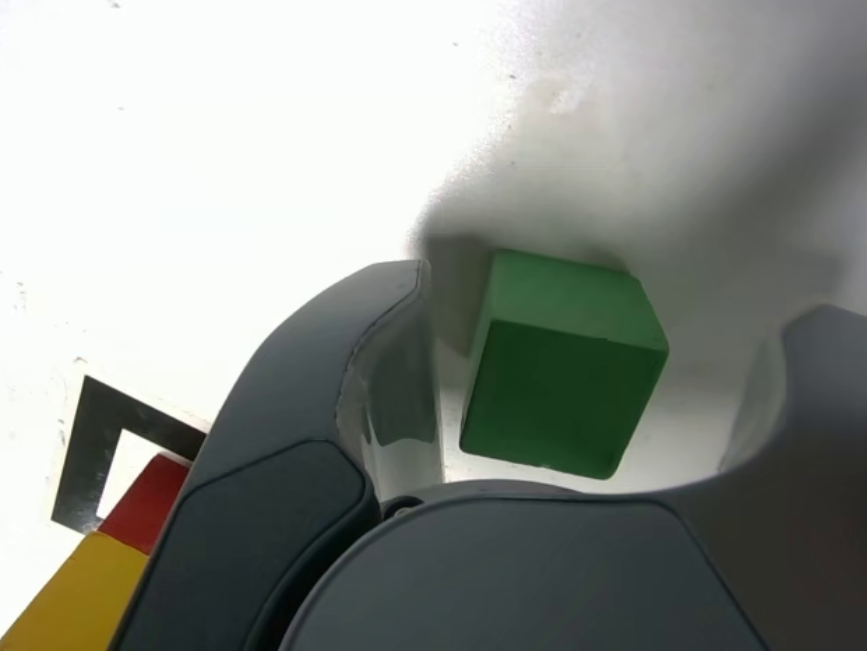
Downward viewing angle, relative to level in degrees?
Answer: 59°
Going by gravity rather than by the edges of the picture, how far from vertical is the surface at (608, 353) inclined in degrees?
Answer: 89°
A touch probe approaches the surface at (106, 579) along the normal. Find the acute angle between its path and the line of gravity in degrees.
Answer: 73°
